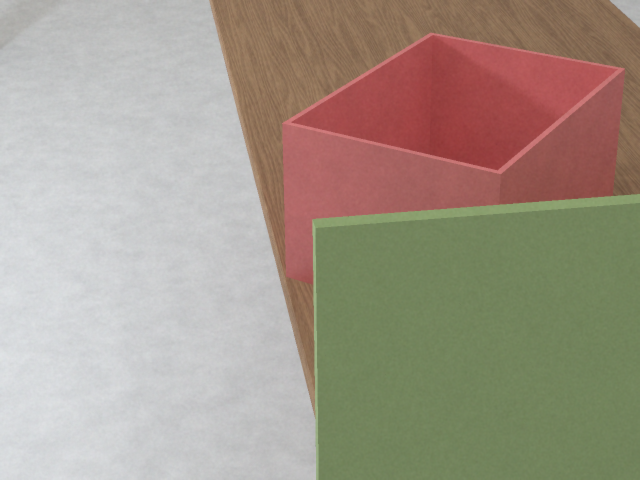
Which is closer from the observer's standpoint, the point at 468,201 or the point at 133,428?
the point at 468,201

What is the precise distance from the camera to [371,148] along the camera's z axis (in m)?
1.652

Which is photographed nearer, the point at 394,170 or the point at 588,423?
the point at 588,423

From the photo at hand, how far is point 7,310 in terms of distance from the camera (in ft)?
10.277

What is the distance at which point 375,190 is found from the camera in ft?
5.492

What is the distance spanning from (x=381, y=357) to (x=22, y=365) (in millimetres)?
1656

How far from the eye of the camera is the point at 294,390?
9.284ft

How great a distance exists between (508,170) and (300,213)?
0.983 ft

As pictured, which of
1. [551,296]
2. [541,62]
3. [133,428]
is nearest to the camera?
[551,296]

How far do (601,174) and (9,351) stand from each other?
155.8cm

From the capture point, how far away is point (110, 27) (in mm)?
4910

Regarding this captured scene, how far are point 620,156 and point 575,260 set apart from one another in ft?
2.546

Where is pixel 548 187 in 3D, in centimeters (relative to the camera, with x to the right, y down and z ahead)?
(28.8, -6.6, 171.7)

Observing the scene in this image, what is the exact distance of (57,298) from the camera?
125.16 inches

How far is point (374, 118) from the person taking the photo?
74.99 inches

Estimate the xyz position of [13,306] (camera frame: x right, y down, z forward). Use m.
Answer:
(-0.707, 0.153, 3.148)

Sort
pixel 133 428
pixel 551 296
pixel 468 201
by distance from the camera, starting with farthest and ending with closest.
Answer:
pixel 133 428, pixel 468 201, pixel 551 296

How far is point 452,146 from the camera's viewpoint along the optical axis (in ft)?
6.762

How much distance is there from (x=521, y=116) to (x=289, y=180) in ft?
1.376

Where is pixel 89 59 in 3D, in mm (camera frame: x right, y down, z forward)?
(-780, -611, 4615)

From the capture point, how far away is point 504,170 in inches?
62.10

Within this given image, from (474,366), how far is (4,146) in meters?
2.767

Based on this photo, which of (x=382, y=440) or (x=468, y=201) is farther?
(x=468, y=201)
